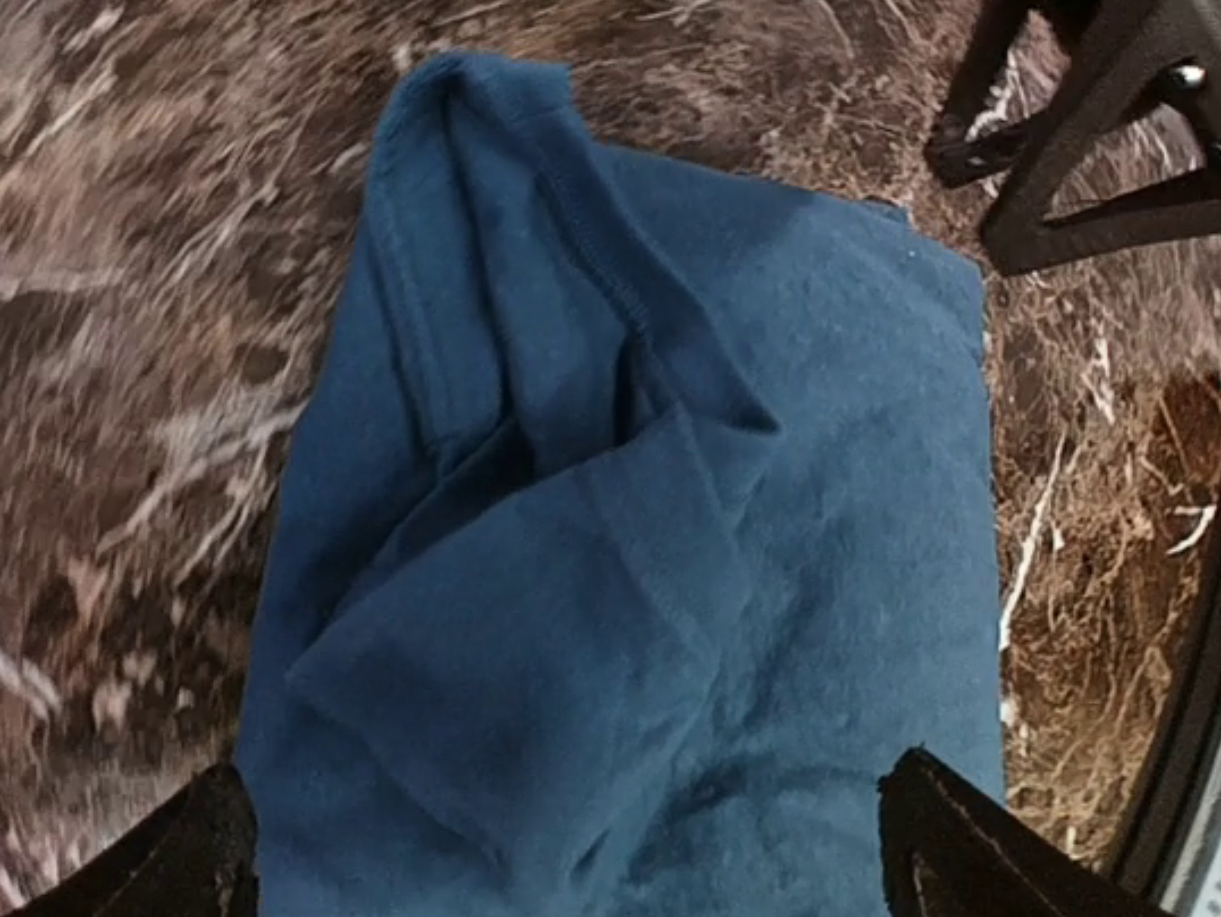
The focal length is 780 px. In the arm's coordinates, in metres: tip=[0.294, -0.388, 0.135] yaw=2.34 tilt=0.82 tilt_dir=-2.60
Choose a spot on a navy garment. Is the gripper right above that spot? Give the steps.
Navy garment: pixel (629, 582)
Spot straight below the gripper: (492, 761)
Error right in the image ≈ 0.028 m
Error up in the image ≈ 0.041 m
Image right, in the arm's axes = (cos(yaw), sin(yaw)) = (cos(2.34), sin(2.34)) = (-0.696, 0.718)
Image up, in the arm's axes = (-sin(yaw), cos(yaw)) = (-0.718, -0.696)
Move = error right · image right + error up · image up = 0.028 · (-0.696, 0.718) + 0.041 · (-0.718, -0.696) = (-0.049, -0.008) m
New position = tip + move = (0.294, -0.388) + (-0.049, -0.008) = (0.245, -0.396) m
Length of the move = √((-0.049)² + (-0.008)²) = 0.050 m
Lined up (within 0.02 m)? 0.050 ≥ 0.02, so no
